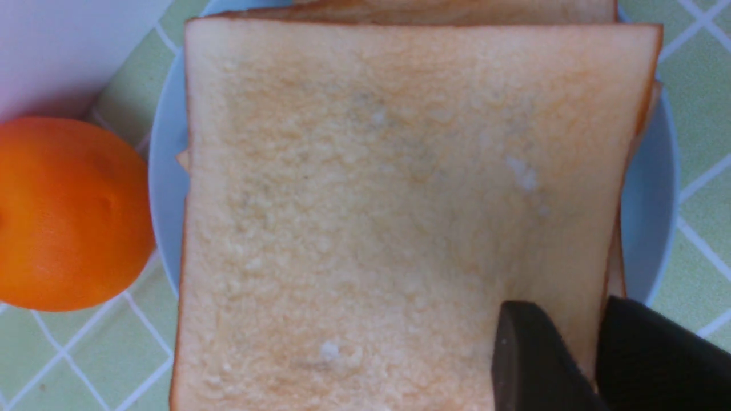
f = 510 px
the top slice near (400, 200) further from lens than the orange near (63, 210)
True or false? False.
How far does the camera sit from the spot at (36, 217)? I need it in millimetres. Close to 182 millimetres.
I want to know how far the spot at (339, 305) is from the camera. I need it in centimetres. 12.4 centimetres, roughly.
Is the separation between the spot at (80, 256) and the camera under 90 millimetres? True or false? False.
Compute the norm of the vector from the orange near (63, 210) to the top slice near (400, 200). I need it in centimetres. approx 13.4 centimetres
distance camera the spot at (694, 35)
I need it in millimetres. I'd say 173 millimetres.
